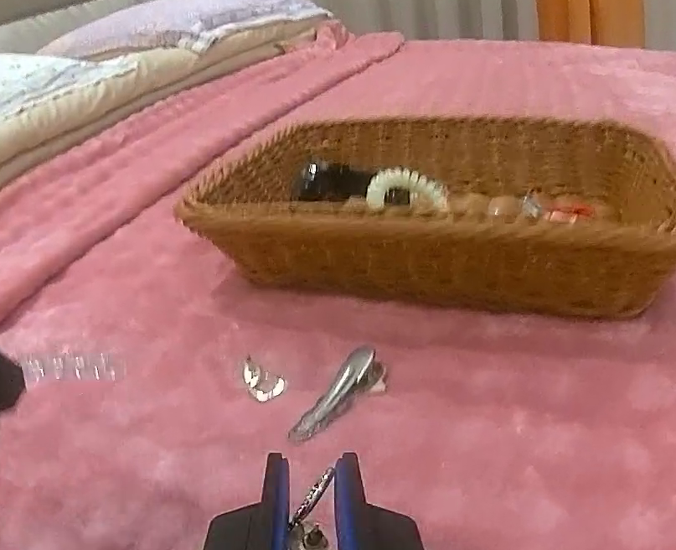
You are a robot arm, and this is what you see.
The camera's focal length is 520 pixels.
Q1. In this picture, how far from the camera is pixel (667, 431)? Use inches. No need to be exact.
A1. 7 in

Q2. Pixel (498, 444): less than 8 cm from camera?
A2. no

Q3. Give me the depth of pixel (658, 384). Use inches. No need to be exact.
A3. 8 in

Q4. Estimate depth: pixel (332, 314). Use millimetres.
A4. 275 mm

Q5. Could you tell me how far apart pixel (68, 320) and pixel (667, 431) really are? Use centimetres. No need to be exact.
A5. 35 cm

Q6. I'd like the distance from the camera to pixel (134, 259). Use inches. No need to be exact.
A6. 15 in

